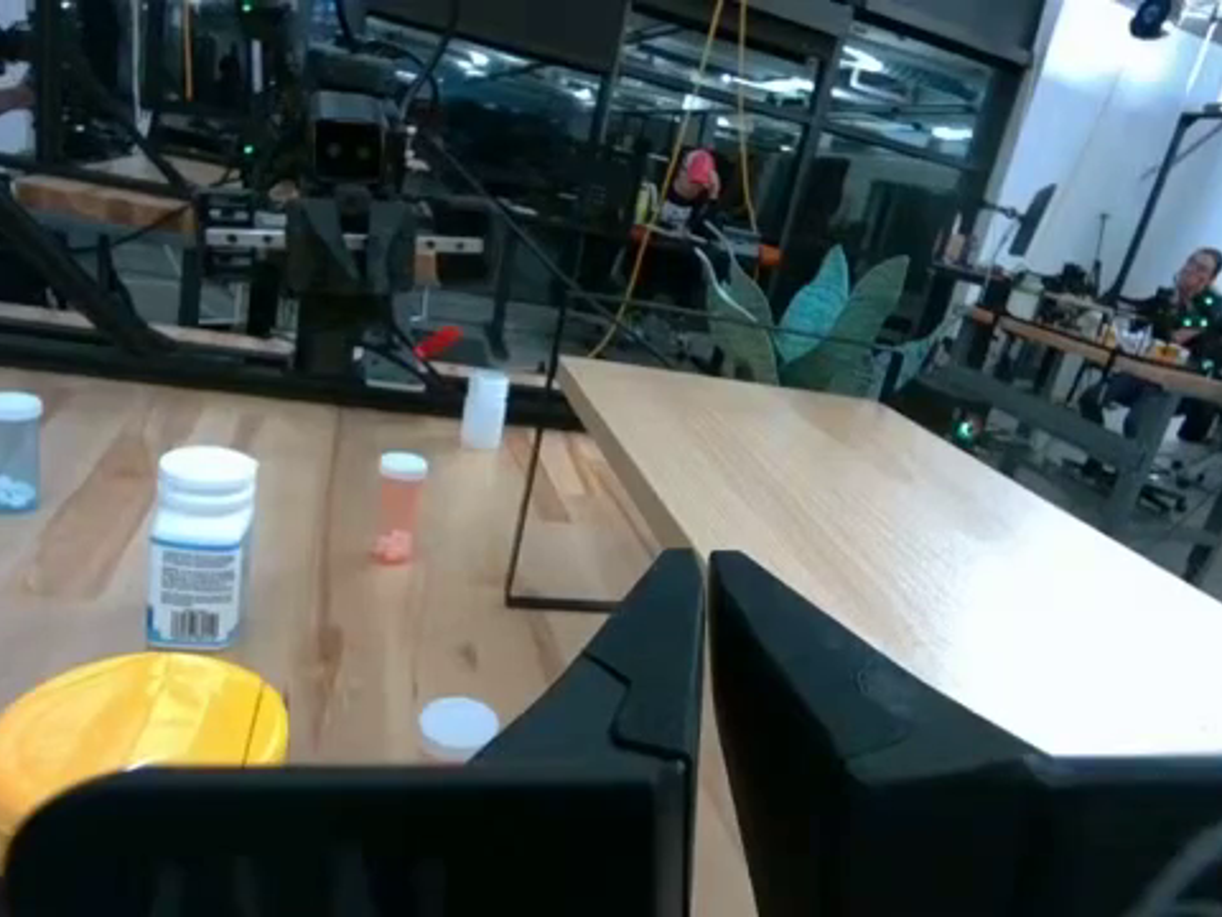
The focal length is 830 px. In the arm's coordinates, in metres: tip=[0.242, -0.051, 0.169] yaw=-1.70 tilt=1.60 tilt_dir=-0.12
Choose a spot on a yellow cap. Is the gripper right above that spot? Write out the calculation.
Yellow cap: at (146, 709)
Where the gripper would land: below the picture
Error right in the picture ≈ -0.086 m
Error up in the picture ≈ 0.026 m
Picture right, in the arm's axes = (cos(yaw), sin(yaw)) = (cos(-1.70), sin(-1.70)) = (-0.129, -0.992)
Picture up, in the arm's axes = (-sin(yaw), cos(yaw)) = (0.992, -0.129)
Move = error right * picture right + error up * picture up = -0.086 * (-0.129, -0.992) + 0.026 * (0.992, -0.129) = (0.037, 0.082) m
Target = tip + move = (0.242, -0.051) + (0.037, 0.082) = (0.279, 0.031) m
Distance to move = sqrt(0.037^2 + 0.082^2) = 0.090 m
Lined up (within 0.02 m)? 0.090 >= 0.02, so no
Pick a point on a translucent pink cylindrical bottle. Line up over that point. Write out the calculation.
Translucent pink cylindrical bottle: at (400, 462)
Where the gripper would land: below the picture
Error right in the picture ≈ -0.121 m
Error up in the picture ≈ 0.353 m
Picture right, in the arm's axes = (cos(yaw), sin(yaw)) = (cos(-1.70), sin(-1.70)) = (-0.129, -0.992)
Picture up, in the arm's axes = (-sin(yaw), cos(yaw)) = (0.992, -0.129)
Move = error right * picture right + error up * picture up = -0.121 * (-0.129, -0.992) + 0.353 * (0.992, -0.129) = (0.366, 0.074) m
Target = tip + move = (0.242, -0.051) + (0.366, 0.074) = (0.608, 0.023) m
Distance to move = sqrt(0.366^2 + 0.074^2) = 0.373 m
Lined up before the move (within 0.02 m)? 0.373 >= 0.02, so no
